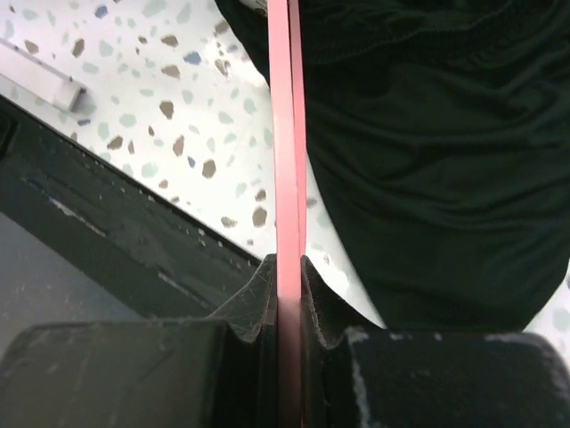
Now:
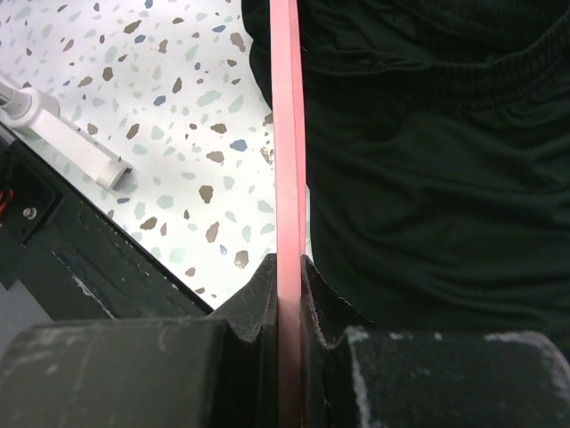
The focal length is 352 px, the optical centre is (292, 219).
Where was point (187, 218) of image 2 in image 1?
[152, 134]
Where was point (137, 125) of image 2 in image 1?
[82, 40]
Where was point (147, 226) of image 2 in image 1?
[114, 146]
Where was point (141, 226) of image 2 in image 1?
[108, 146]
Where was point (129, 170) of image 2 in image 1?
[84, 91]
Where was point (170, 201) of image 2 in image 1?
[133, 120]
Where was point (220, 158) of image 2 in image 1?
[176, 72]
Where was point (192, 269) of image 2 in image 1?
[165, 181]
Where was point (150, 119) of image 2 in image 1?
[95, 33]
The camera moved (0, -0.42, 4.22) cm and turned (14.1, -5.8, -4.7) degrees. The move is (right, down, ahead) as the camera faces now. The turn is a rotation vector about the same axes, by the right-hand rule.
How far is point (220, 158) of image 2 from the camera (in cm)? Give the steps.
In image 1: (176, 72)
Lens distortion: small
Without the rotation = (176, 72) rotated by (-14.1, 5.8, 4.7) degrees = (229, 162)
Disparity in x = 229 - 220 = 9 px, too small to triangulate
Depth by eye ≈ 34.7 cm
